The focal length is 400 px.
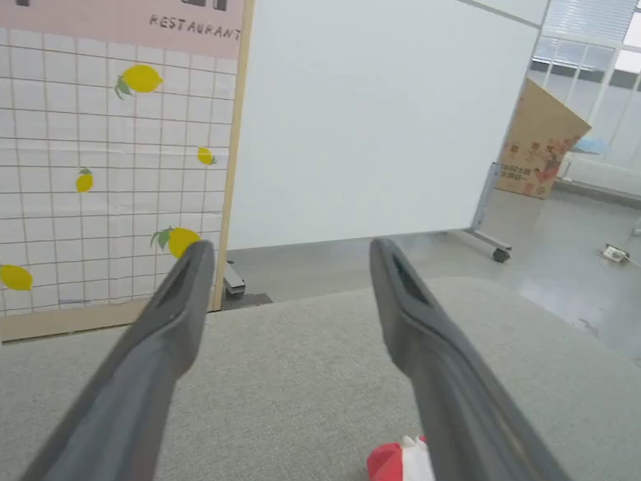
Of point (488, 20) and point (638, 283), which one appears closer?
point (488, 20)

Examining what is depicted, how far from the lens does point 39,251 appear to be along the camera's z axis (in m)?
0.705

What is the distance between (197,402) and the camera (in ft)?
1.021

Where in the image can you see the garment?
(398, 479)

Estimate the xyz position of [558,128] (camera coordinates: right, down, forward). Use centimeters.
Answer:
(152.3, -72.6, 267.3)

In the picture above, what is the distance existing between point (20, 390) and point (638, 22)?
410.6 centimetres

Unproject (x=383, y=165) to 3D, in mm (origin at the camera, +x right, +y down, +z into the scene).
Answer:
(200, -243, 1290)

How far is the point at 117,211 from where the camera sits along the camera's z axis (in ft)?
2.462

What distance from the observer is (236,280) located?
1.011 metres

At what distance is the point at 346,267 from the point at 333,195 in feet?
0.836

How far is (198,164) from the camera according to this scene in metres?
0.796

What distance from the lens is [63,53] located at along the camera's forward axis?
590 millimetres

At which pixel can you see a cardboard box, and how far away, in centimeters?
[538,141], 272.5 centimeters

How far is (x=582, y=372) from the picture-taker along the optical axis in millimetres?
477

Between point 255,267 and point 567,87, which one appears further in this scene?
point 567,87

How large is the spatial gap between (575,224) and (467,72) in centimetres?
161.4

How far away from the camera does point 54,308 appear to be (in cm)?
77.0

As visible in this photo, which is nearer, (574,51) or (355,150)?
(355,150)

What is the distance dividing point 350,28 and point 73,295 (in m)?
0.926
